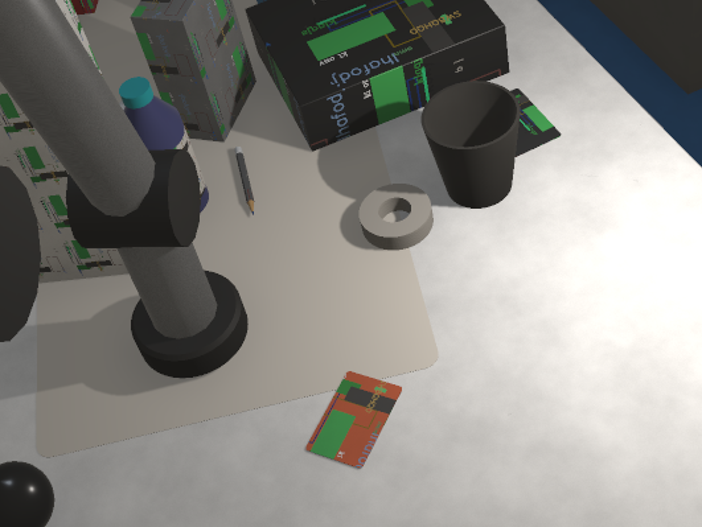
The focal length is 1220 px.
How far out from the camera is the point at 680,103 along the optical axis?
2.430m

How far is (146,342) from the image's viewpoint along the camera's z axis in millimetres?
1091

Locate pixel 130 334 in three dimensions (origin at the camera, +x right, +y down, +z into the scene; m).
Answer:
(-0.210, 0.068, 1.146)

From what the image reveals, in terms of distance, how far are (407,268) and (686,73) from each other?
4.743ft

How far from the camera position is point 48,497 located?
3.272 feet

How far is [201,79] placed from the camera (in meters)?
1.230

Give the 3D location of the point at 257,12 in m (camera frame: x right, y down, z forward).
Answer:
(-0.103, -0.275, 1.326)

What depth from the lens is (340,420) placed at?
3.426ft

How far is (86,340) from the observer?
1.151 metres

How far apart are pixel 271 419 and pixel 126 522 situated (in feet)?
0.497

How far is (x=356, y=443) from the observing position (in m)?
1.027

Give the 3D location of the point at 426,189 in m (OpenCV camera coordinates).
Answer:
(0.074, -0.073, 1.203)

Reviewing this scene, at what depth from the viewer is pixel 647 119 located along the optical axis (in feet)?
3.982

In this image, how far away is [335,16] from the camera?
129.8 centimetres
